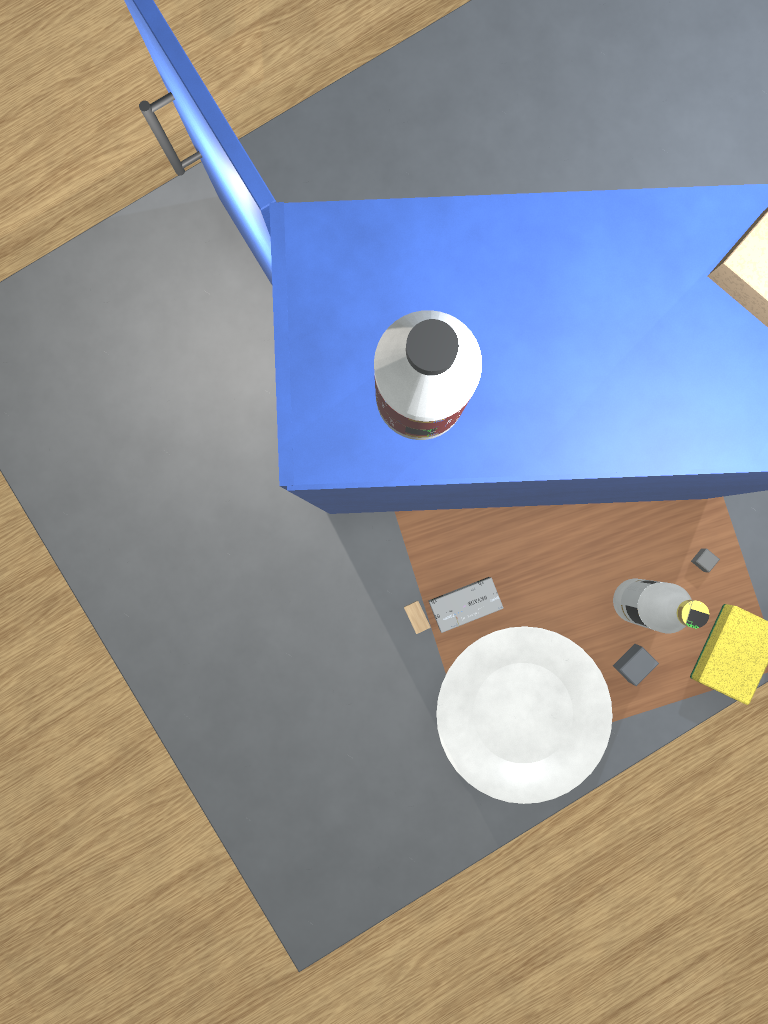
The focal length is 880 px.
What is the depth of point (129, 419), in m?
1.20
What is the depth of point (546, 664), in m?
1.18
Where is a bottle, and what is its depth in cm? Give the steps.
Position in the image: (425, 373)
Endpoints: (374, 375), (480, 375)
Apparent span = 480 − 374 = 106 px
Actual span ≈ 6.6 cm
Depth = focal length × actual span ÷ apparent span = 880 × 6.6 ÷ 106 = 54.8 cm
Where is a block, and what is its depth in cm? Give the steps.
Position in the image: (635, 664)
Endpoints: (623, 676), (647, 652)
Apparent span = √((647 − 623)² + (676 − 652)²) = 34 px
Actual span ≈ 4.4 cm
Depth = focal length × actual span ÷ apparent span = 880 × 4.4 ÷ 34 = 113.9 cm
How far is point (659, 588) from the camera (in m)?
1.04
